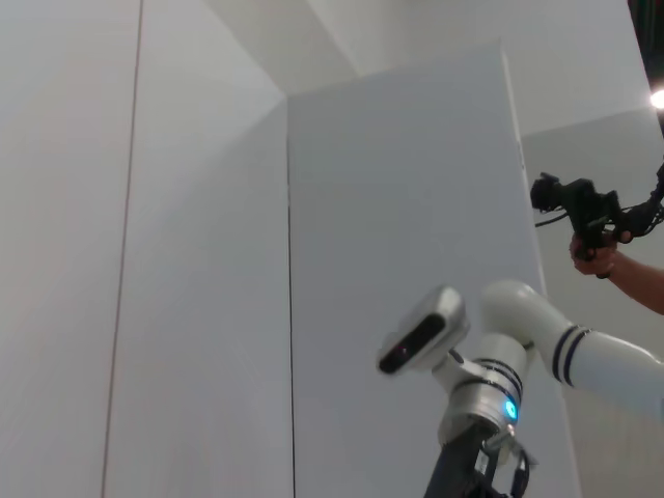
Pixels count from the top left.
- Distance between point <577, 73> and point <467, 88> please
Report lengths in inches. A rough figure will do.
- 49 inches
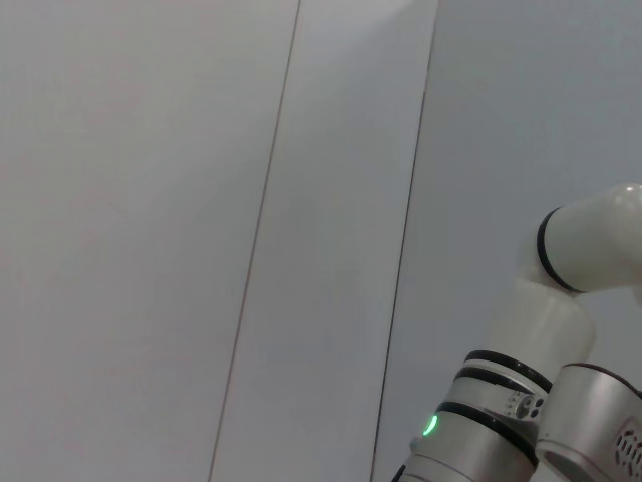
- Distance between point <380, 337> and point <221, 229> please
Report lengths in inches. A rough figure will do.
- 16 inches
